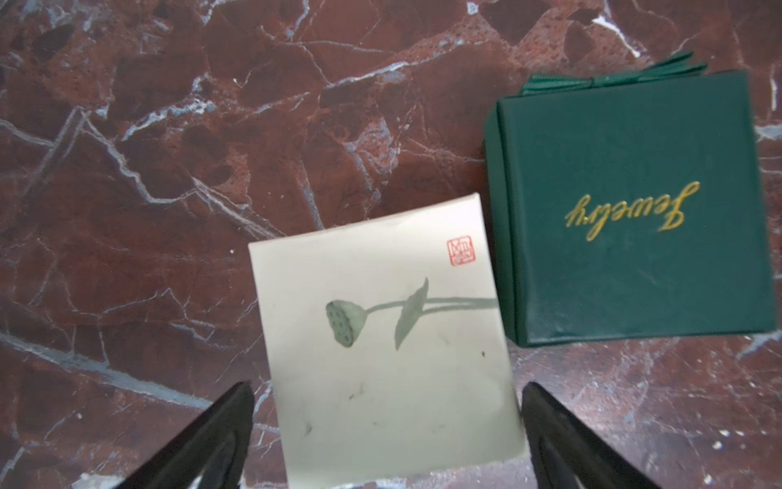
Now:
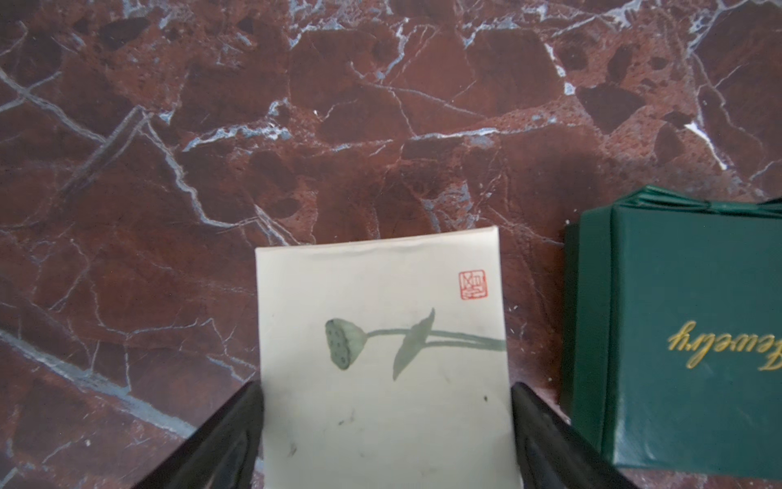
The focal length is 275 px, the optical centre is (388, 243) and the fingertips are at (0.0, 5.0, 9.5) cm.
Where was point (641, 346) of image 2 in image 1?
[539, 228]
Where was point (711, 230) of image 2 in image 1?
[596, 104]
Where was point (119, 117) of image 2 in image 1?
[62, 120]
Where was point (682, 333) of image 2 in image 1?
[577, 208]
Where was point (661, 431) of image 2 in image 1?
[568, 305]
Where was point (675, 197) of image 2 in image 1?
[560, 80]
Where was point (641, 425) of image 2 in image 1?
[548, 304]
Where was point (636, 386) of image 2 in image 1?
[539, 267]
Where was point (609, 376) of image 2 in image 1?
[514, 261]
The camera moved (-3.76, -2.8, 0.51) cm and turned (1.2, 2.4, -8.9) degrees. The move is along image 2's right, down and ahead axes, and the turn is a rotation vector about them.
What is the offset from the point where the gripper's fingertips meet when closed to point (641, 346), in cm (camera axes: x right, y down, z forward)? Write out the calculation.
Match in image 1: (539, 228)
Lens distortion: small
With the camera's turn undone = (539, 228) rotated by (-1.2, -2.4, 8.9) degrees = (524, 256)
Parallax in x = 524 - 641 = -117 px
Pixels from centre = 524 - 388 = 136 px
Depth = (focal length × move right - pixels from centre × move ahead) / parallax = (275 × (-3.76) - 136 × 0.51) / (-117) = (-1034 - 69.36) / (-117) = -1103.36 / (-117) = 9.4 cm
Right of the camera ≈ 8.7 cm
Down from the camera ≈ 3.3 cm
From the fingertips = (right, down, depth) - fingertips = (8.7, 3.3, 9.4) - (0.0, 5.0, 9.5) = (8.7, -1.7, -0.1) cm
Between the fingers? no
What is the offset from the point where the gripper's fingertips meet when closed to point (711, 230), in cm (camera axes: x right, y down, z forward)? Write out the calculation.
Match in image 1: (596, 104)
Lens distortion: small
With the camera's turn undone = (596, 104) rotated by (-1.2, -2.4, 8.9) degrees = (594, 147)
Parallax in x = 594 - 711 = -117 px
Pixels from centre = 594 - 388 = 206 px
Depth = (focal length × move right - pixels from centre × move ahead) / parallax = (275 × (-3.76) - 206 × 0.51) / (-117) = (-1034 - 105.06) / (-117) = -1139.06 / (-117) = 9.7 cm
Right of the camera = (x - centre x) × depth / focal length = (711 - 388) × 9.7 / 275 = 11.4 cm
Down from the camera = (y - centre y) × depth / focal length = (230 - 243) × 9.7 / 275 = -0.5 cm
From the fingertips = (right, down, depth) - fingertips = (11.4, -0.5, 9.7) - (0.0, 5.0, 9.5) = (11.4, -5.5, 0.2) cm
Between the fingers? no
